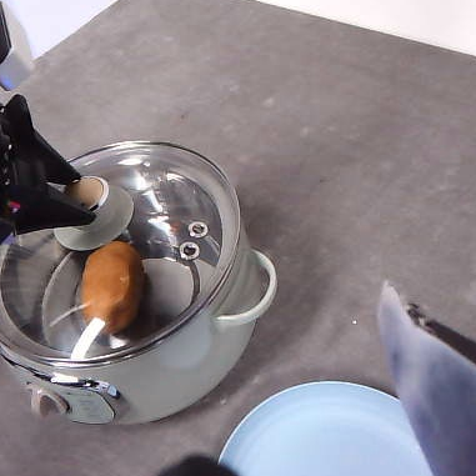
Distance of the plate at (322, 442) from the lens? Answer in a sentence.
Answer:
The estimated depth of the plate at (322, 442) from the camera is 0.472 m.
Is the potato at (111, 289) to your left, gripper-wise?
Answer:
Yep.
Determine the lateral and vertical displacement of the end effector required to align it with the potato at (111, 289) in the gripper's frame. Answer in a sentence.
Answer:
In the gripper's frame, pointing the fingers straight at the potato at (111, 289) calls for a shift of 0.068 m to the left and 0.179 m down.
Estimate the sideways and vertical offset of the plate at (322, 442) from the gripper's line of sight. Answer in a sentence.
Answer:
You point straight at the plate at (322, 442) after moving 0.112 m to the right and 0.285 m down.
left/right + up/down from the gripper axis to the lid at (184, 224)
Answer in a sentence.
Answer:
Aligning the claw with the lid at (184, 224) in the gripper's own frame takes 0.005 m to the left and 0.153 m down.
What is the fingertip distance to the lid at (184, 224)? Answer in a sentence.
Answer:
The Euclidean distance from the gripper fingertips to the lid at (184, 224) is 0.435 m.
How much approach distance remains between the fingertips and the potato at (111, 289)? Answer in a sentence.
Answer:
The forward offset of the potato at (111, 289) from the gripper's fingertips along the approach axis is 0.322 m.
